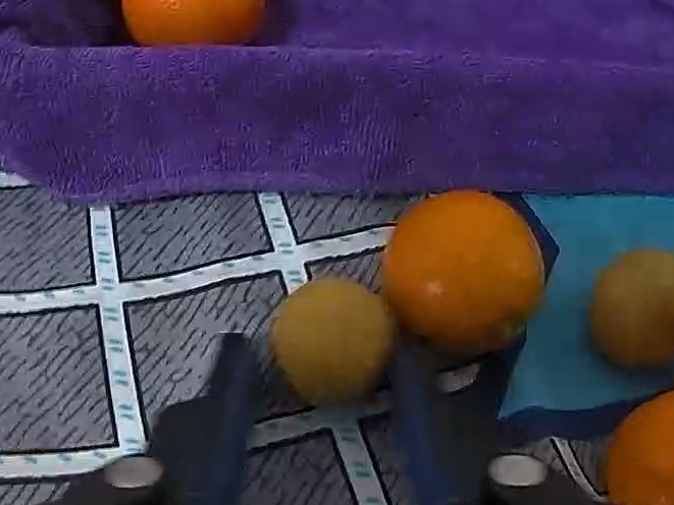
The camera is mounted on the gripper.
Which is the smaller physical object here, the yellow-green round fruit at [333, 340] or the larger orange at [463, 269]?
yellow-green round fruit
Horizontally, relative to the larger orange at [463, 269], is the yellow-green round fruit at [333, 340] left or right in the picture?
left
